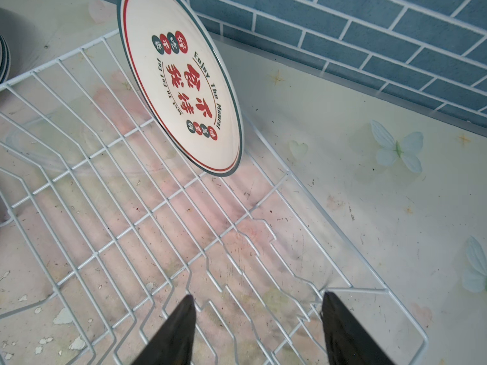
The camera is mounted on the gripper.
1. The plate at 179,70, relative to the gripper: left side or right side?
left
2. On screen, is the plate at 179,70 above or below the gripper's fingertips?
above
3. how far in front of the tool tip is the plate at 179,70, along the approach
about 213 mm
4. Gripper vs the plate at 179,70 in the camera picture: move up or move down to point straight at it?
up
